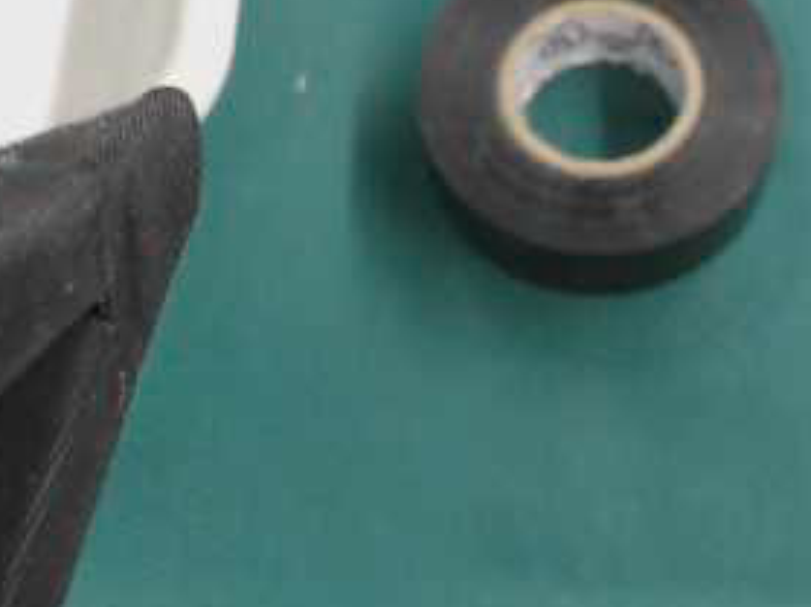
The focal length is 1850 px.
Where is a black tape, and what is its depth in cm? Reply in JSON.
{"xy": [568, 227], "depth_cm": 32.2}
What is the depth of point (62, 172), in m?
0.133
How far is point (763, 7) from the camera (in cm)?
36.5
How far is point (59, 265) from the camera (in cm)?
12.7
